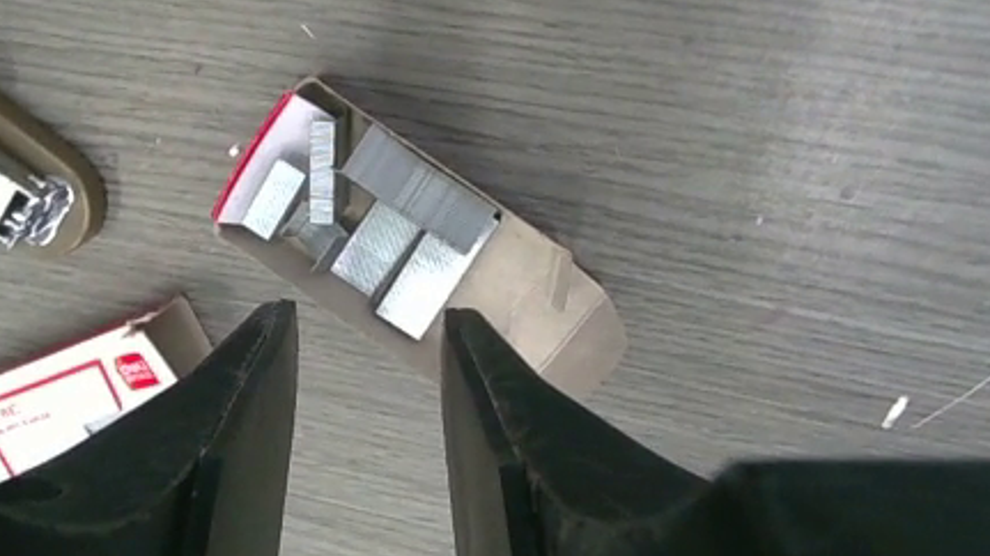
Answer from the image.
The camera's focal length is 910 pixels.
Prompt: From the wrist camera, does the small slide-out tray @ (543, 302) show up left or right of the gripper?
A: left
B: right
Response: B

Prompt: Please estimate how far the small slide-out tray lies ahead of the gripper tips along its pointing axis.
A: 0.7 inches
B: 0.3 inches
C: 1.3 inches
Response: C

